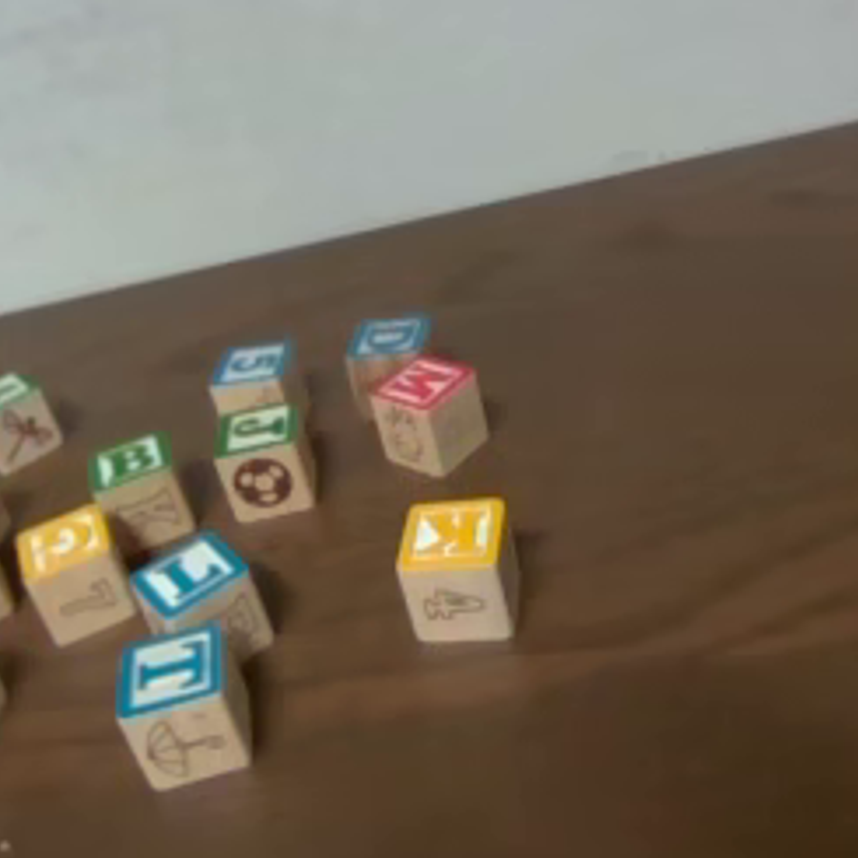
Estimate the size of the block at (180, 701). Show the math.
Real span ≈ 3.9 cm
Opposite edges: (163, 640), (203, 778)
Apparent span = √((203 − 163)² + (778 − 640)²) = 144 px
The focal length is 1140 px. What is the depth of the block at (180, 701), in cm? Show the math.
Distance from the camera = focal length × real span ÷ apparent span = 1140 × 3.9 ÷ 144 = 30.9 cm
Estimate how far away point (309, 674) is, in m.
0.346
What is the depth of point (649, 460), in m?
0.395
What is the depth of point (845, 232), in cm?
50.0
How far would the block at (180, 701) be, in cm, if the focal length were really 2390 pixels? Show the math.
Distance from the camera = focal length × real span ÷ apparent span = 2390 × 3.9 ÷ 144 = 64.7 cm
